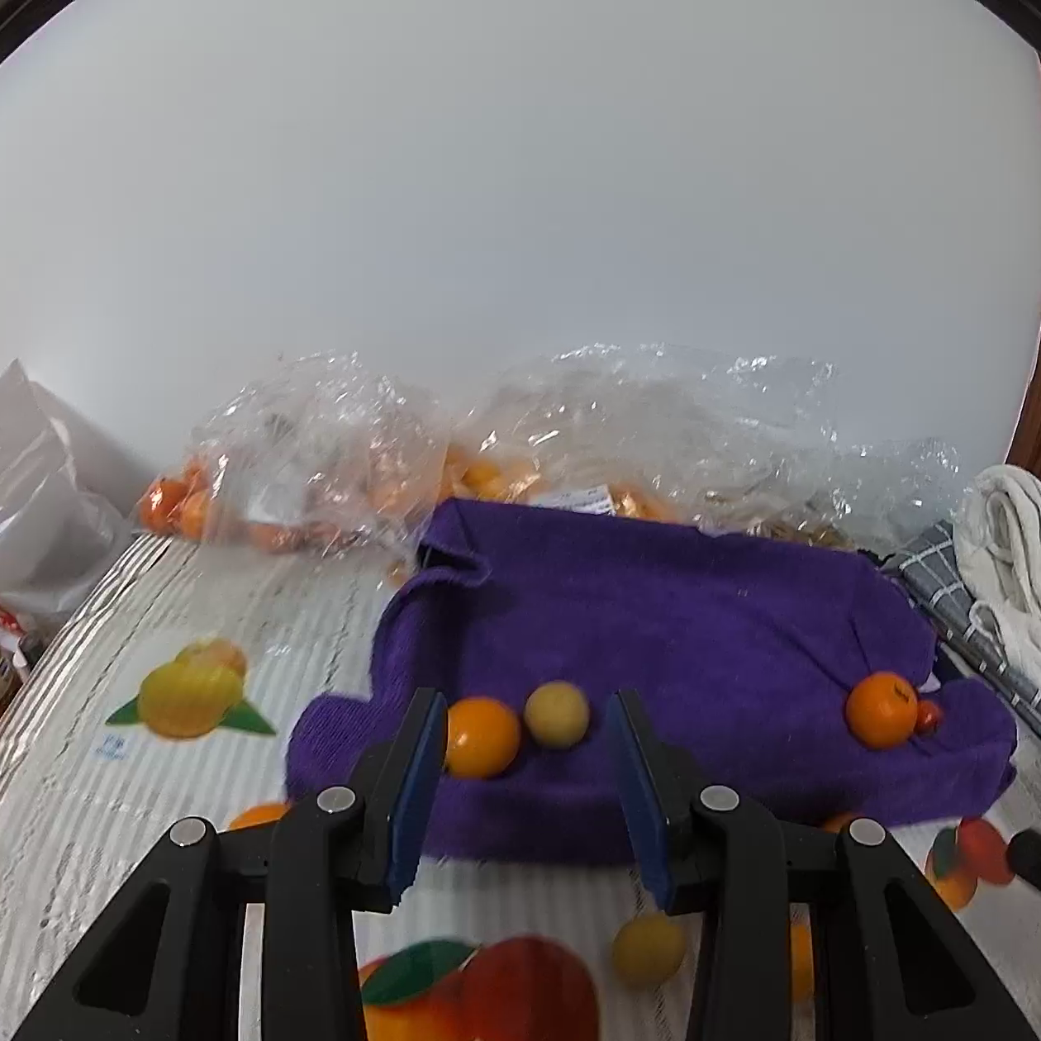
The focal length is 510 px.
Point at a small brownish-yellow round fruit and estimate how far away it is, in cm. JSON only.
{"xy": [555, 710], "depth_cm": 19.7}
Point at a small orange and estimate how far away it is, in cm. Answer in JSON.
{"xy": [881, 706], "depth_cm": 20.6}
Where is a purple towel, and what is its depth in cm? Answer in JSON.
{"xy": [743, 643], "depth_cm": 28.3}
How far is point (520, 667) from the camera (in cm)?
24.4
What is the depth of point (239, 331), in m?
0.337
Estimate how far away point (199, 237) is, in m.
0.282
